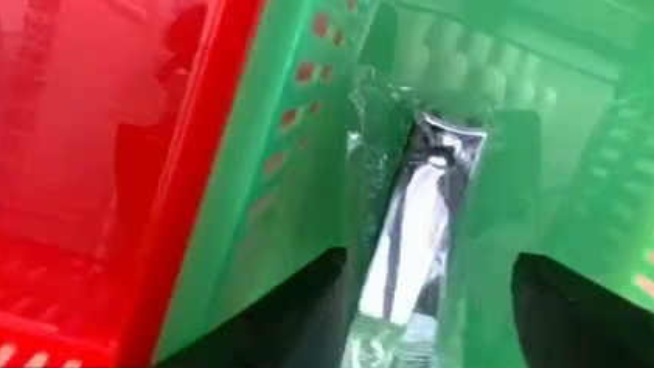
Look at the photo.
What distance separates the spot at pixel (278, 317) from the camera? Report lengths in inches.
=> 2.9
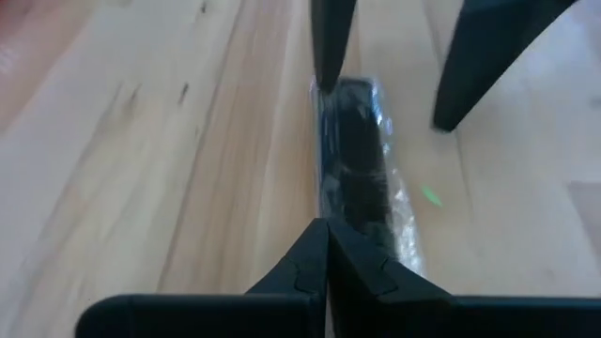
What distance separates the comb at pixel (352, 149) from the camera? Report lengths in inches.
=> 5.5
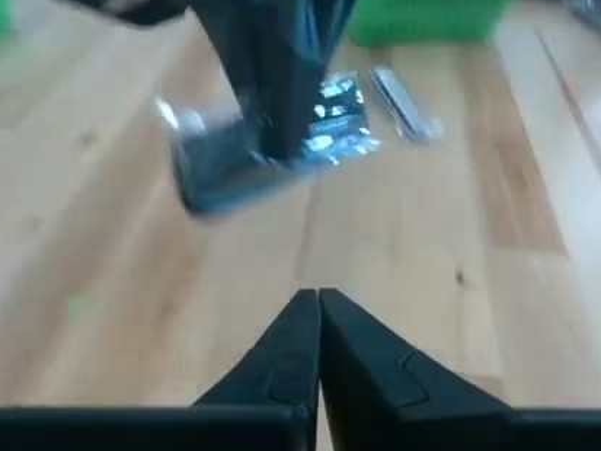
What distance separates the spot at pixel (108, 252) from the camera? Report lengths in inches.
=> 8.9
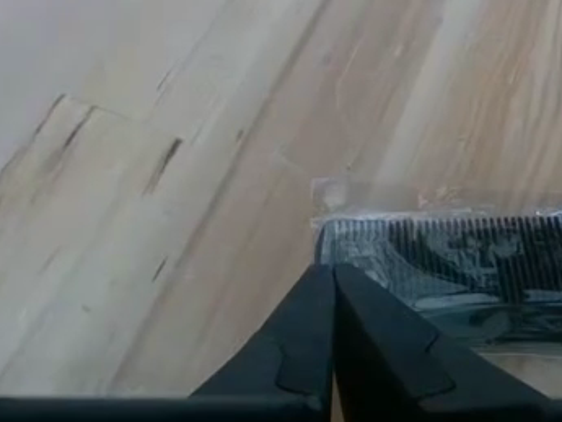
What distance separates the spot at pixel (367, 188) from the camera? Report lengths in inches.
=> 4.7
